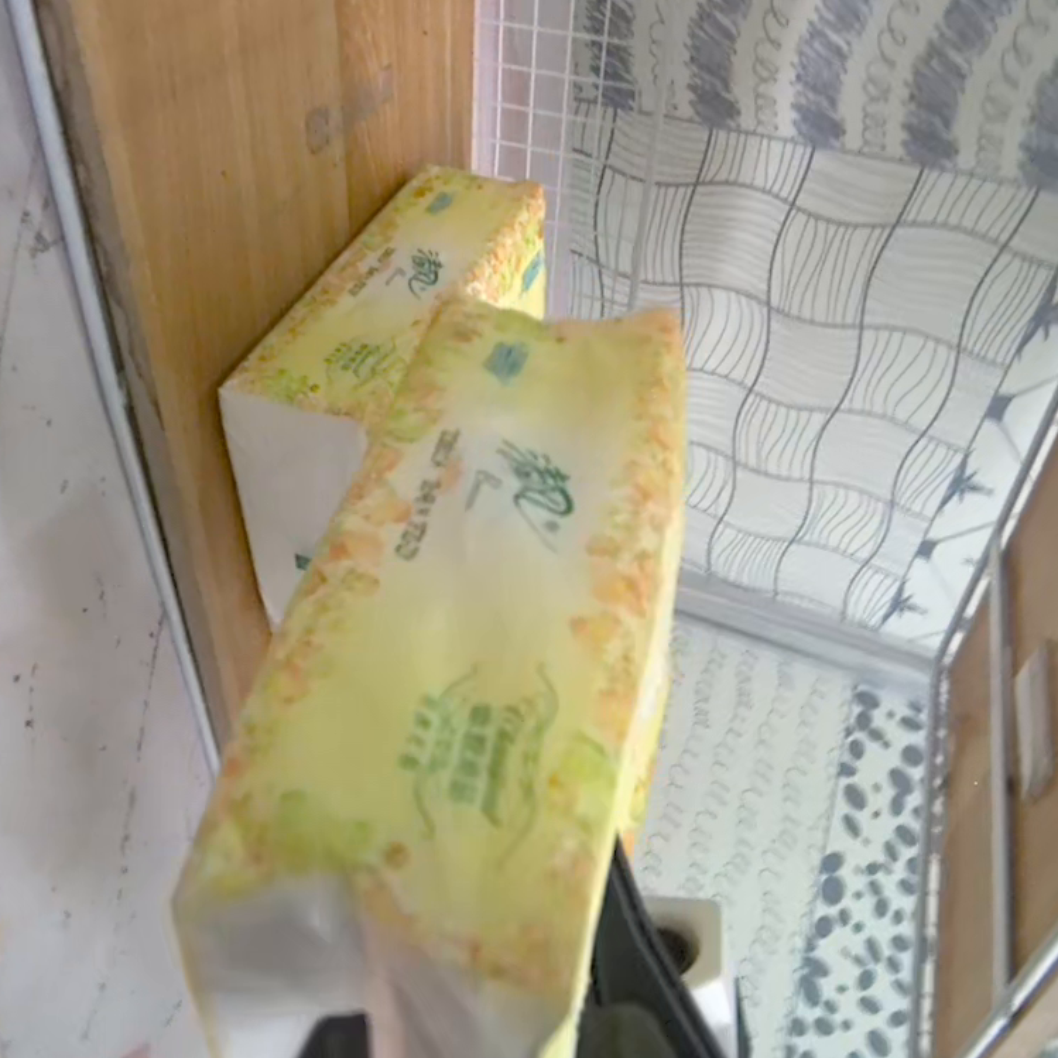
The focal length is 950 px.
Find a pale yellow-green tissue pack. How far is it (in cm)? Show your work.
Position in the image: (456, 236)
Endpoints: (241, 512), (525, 182)
Size in pixels = √((525 - 241)² + (512 - 182)²) = 435 px
True size ≈ 13.0 cm
Depth = focal length × true size / size in pixels = 950 × 13.0 / 435 = 28.4 cm
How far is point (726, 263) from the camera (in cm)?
58.9
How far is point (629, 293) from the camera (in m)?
0.635
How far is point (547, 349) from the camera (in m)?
0.149
